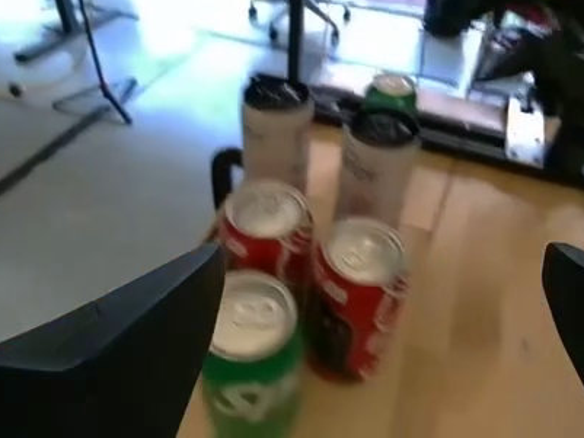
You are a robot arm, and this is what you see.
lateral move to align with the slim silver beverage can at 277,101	Left by 0.056 meters.
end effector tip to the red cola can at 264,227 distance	0.208 meters.
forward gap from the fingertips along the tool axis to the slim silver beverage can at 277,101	0.272 meters.
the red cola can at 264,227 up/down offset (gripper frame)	Down by 0.079 meters.
